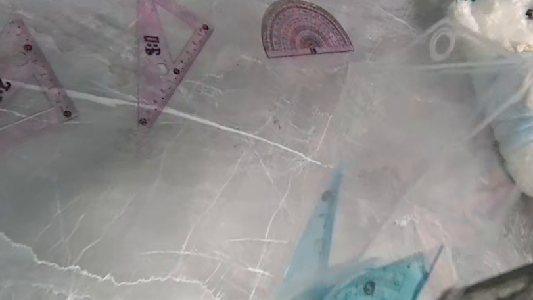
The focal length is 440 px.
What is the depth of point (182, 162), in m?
0.314
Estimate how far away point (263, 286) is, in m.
0.309
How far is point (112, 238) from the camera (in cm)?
27.4
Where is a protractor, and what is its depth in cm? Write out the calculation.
Location: (304, 31)
Endpoints: (304, 0), (308, 55)
Apparent size = √((308 - 304)² + (55 - 0)²) = 55 px
Real size ≈ 5.6 cm
Distance = focal length · real size / apparent size = 440 · 5.6 / 55 = 44.8 cm
